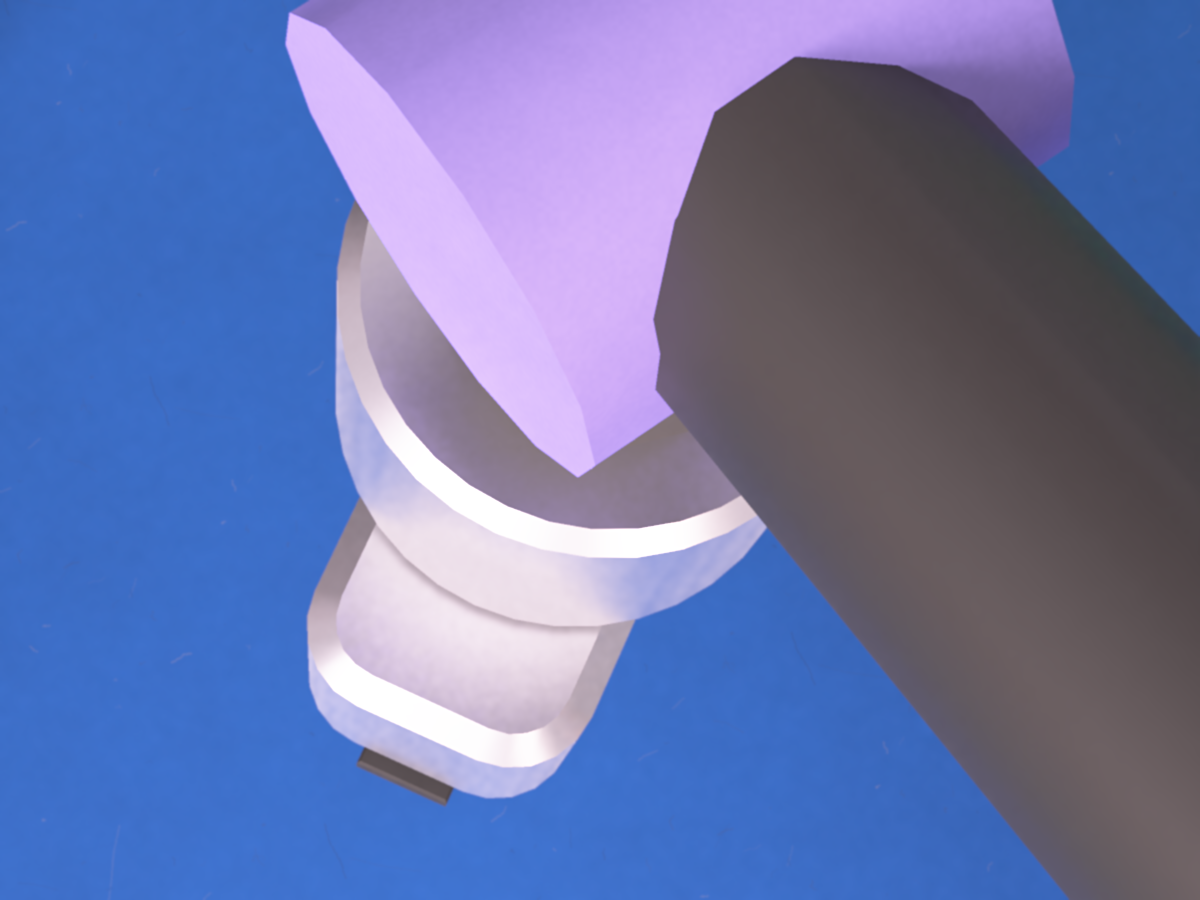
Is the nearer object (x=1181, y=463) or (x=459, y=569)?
(x=1181, y=463)

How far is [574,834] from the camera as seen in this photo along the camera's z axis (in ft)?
4.342

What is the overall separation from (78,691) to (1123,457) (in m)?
1.154

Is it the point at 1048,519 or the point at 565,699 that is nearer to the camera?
the point at 1048,519

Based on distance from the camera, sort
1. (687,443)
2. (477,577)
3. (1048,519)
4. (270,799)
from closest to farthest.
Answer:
(1048,519) < (687,443) < (477,577) < (270,799)

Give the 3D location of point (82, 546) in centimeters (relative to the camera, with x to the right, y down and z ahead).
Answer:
(-26.4, 4.9, 136.3)

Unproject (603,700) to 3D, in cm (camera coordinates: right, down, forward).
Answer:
(0.2, 12.6, 134.3)

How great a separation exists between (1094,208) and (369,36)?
1202mm

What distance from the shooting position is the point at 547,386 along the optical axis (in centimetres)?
27.2

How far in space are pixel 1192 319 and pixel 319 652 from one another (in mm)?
1071

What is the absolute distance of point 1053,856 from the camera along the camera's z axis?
23.8 cm

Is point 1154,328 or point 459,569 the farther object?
point 459,569

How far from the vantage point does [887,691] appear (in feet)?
4.418

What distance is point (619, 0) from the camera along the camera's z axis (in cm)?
25.9

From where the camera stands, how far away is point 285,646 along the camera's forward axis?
1.349 metres

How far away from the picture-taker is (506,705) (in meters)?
0.399

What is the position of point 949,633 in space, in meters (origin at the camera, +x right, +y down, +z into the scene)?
(0.031, 0.016, 0.240)

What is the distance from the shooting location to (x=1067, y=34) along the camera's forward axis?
57.29 inches

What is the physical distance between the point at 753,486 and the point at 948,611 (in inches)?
1.10

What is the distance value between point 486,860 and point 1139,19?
0.577 metres

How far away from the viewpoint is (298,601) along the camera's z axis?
53.40 inches

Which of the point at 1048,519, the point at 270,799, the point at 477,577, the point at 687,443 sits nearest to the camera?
the point at 1048,519

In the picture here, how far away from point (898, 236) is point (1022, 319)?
0.015 meters
